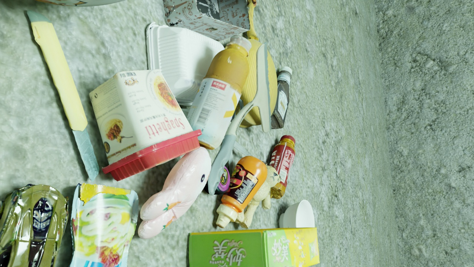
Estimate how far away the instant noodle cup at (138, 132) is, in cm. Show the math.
Endpoints: (102, 169), (200, 131)
Real size ≈ 14.4 cm
Apparent size = √((200 - 102)² + (169 - 131)²) = 105 px
Focal length ≈ 340 px
Distance from the camera = focal length × real size / apparent size = 340 × 14.4 / 105 = 46.6 cm
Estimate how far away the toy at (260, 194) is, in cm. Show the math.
Endpoints: (276, 171), (243, 228)
Real size ≈ 14.0 cm
Apparent size = √((276 - 243)² + (228 - 171)²) = 66 px
Distance from the camera = focal length × real size / apparent size = 340 × 14.0 / 66 = 72.1 cm
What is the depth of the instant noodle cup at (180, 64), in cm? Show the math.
Endpoints: (145, 28), (209, 66)
Real size ≈ 13.2 cm
Apparent size = √((209 - 145)² + (66 - 28)²) = 74 px
Distance from the camera = focal length × real size / apparent size = 340 × 13.2 / 74 = 60.6 cm
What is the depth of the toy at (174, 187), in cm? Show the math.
Endpoints: (208, 152), (140, 238)
Real size ≈ 16.5 cm
Apparent size = √((208 - 140)² + (238 - 152)²) = 110 px
Distance from the camera = focal length × real size / apparent size = 340 × 16.5 / 110 = 51.0 cm
